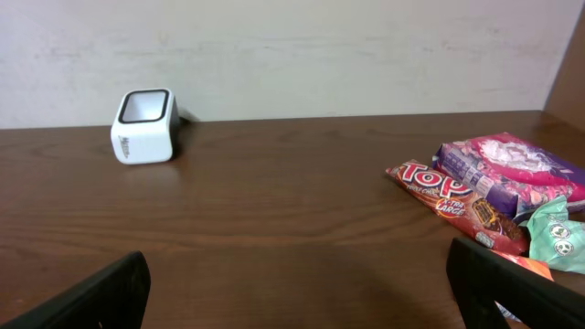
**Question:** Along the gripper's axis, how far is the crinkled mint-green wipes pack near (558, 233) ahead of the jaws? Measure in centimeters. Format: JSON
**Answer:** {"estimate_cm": 14.8}

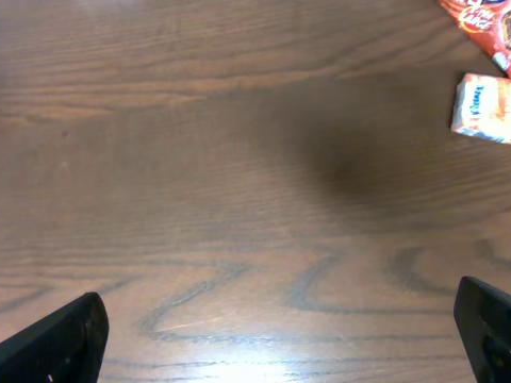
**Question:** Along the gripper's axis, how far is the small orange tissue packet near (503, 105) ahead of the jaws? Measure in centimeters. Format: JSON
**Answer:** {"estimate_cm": 23.1}

